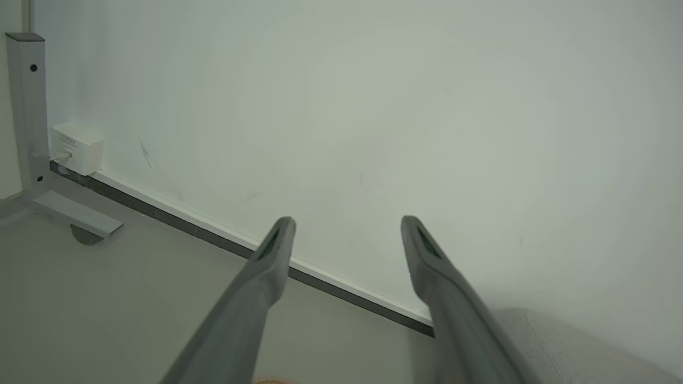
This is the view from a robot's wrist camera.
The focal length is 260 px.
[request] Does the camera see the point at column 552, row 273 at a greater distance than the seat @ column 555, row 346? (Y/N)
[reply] Y.
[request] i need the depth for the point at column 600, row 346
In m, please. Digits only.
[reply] 0.516
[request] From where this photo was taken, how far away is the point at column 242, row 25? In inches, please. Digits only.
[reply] 18.3
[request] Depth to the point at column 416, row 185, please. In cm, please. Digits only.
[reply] 59.5
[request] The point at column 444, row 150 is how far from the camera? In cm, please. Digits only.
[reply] 55.1
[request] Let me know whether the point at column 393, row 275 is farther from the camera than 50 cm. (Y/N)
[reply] Y.
